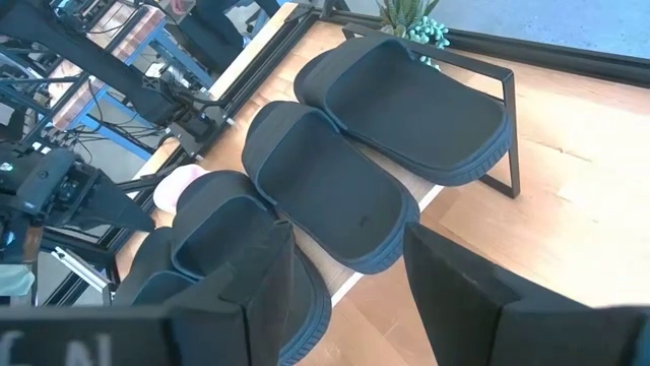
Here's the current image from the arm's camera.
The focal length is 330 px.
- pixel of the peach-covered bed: not in this picture
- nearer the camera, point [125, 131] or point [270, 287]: point [270, 287]
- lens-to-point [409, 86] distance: 280 millimetres
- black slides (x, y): [335, 193]
